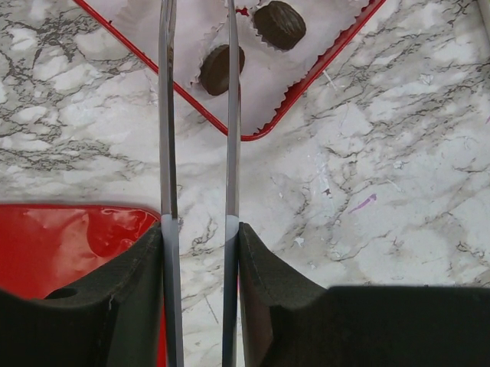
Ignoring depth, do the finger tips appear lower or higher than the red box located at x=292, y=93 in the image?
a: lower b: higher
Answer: a: lower
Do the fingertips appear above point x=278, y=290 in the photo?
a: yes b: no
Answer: a: yes
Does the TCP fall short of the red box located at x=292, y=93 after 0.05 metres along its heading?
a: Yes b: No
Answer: a: Yes
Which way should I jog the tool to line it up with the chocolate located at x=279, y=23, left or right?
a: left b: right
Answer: b: right
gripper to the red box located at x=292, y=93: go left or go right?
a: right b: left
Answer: a: right
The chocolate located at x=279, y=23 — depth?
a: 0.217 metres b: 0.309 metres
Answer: a: 0.217 metres
